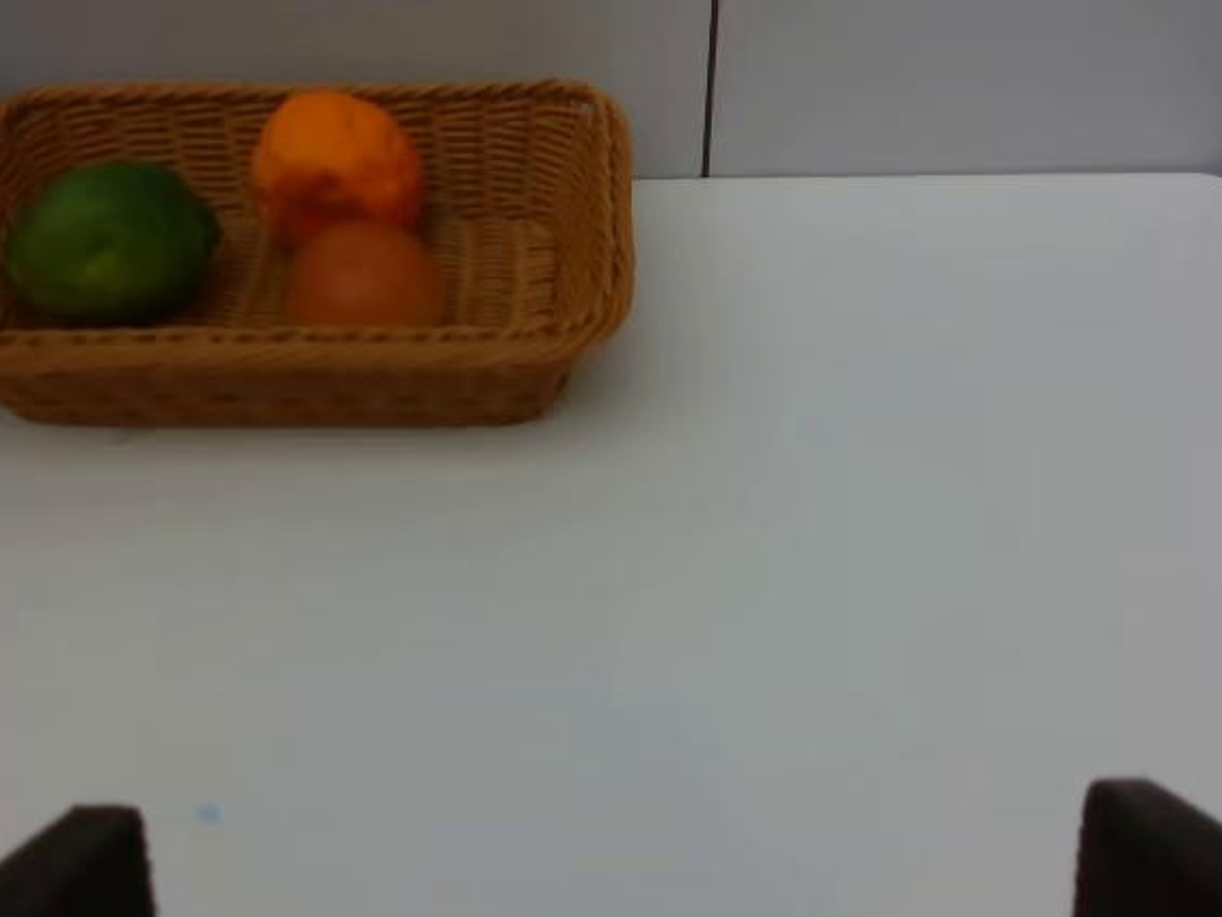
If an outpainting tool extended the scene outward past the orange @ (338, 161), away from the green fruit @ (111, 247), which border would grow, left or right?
Right

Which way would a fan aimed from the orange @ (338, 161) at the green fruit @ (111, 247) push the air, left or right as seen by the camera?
Left

